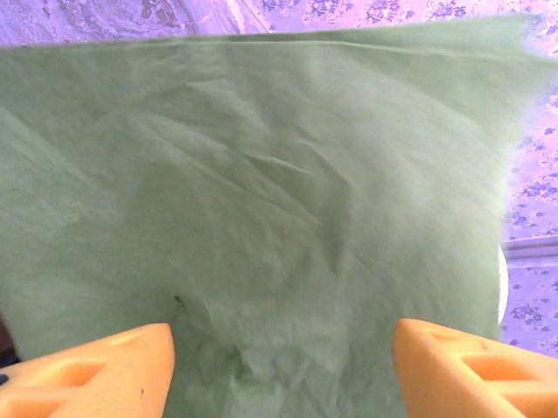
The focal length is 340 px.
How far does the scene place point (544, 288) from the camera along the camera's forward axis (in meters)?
0.63

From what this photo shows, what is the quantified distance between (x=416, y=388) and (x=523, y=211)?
0.70 metres

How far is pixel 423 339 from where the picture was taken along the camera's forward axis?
78 millimetres

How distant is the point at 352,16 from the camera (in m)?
0.51

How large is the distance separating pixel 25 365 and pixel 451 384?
0.08m

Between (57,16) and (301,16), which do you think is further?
(301,16)

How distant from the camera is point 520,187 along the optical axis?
60.2 cm

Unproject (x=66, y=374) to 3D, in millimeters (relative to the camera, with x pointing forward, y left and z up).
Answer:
(71, 45, -35)

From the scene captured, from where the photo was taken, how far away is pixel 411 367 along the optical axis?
83mm

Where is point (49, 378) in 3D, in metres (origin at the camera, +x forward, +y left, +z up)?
(0.067, 0.046, -0.033)

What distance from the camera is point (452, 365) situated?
66 millimetres

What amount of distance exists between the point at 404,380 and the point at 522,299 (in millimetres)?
715

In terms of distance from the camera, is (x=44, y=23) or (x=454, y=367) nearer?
(x=454, y=367)

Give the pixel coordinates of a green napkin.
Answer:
(261,200)

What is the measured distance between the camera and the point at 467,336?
7.8 cm

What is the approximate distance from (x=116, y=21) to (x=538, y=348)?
31.54 inches

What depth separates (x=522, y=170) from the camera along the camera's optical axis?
576 mm
